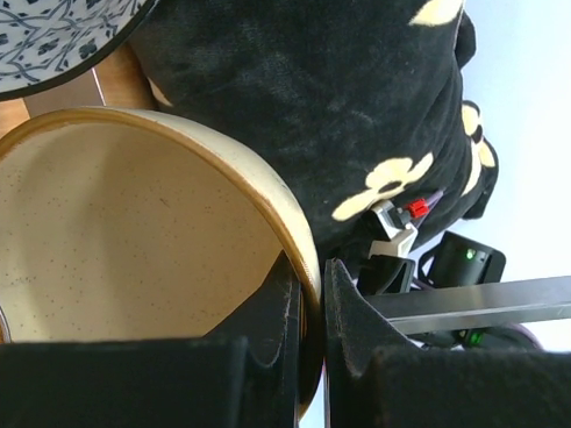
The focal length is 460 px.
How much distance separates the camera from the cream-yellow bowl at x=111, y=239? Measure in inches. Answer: Close to 6.4 in.
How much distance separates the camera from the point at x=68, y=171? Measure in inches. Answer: Close to 5.6 in.
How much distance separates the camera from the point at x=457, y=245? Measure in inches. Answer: Close to 18.7 in.
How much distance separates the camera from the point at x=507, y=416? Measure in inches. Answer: Close to 1.2 in.
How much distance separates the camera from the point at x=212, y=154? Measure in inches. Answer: Close to 4.2 in.
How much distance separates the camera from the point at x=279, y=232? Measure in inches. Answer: Close to 4.2 in.
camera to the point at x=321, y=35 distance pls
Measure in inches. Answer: About 10.8 in from the camera.
